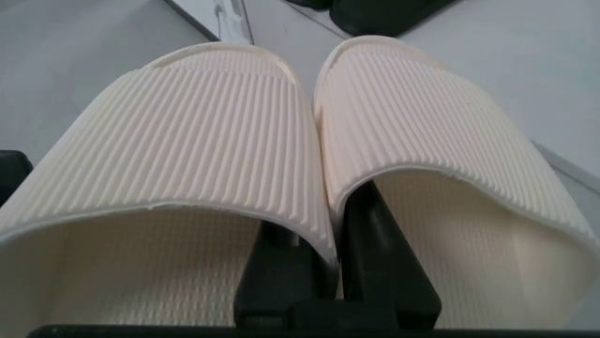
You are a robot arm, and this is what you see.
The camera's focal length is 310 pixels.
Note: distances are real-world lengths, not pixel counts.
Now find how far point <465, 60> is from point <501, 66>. about 3.4 centimeters
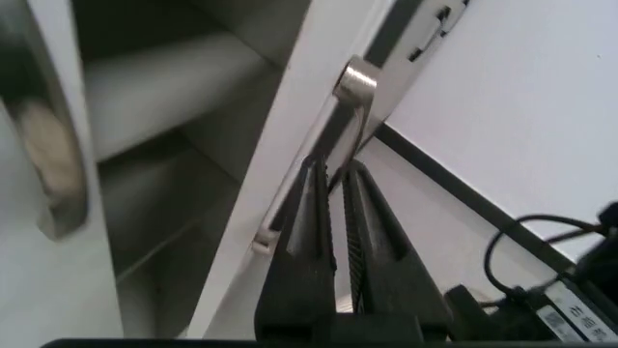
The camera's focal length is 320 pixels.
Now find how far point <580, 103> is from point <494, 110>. about 26.7 centimeters
